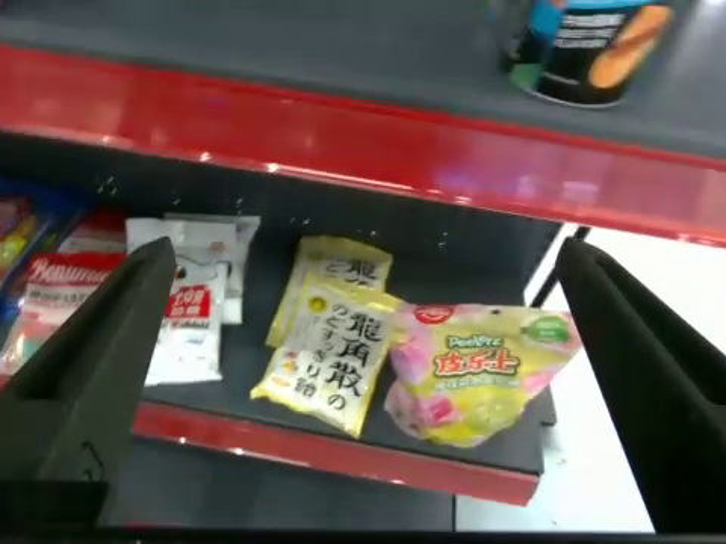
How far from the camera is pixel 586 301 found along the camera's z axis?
12.0 centimetres

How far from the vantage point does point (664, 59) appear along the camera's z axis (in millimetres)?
289

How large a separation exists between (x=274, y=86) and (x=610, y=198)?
0.17 m

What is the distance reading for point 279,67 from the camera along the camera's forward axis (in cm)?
24.1

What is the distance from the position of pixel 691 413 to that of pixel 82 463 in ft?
0.31

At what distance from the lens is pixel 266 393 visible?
0.57 m

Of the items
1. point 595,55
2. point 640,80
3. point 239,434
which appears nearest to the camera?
point 595,55

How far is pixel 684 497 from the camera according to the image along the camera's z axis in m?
0.09

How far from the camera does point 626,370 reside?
0.335 feet

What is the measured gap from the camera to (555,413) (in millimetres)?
1174

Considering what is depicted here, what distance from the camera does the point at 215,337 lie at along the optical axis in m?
0.60

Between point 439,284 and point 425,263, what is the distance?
4.0 cm

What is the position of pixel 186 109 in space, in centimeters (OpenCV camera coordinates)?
(-8.5, -7.9, 23.6)

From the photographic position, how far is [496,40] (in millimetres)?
289

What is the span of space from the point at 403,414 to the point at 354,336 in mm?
118

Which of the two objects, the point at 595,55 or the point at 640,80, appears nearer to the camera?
the point at 595,55

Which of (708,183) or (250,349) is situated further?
(250,349)

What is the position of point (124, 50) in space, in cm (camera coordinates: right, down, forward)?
(-11.5, -10.7, 23.4)

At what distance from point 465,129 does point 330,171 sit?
66mm

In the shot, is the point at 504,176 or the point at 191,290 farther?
the point at 191,290

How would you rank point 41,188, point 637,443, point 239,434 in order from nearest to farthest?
point 637,443, point 239,434, point 41,188

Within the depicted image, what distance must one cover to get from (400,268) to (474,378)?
0.26 meters

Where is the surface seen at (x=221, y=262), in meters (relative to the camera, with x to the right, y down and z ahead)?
(-0.186, -0.013, 0.644)
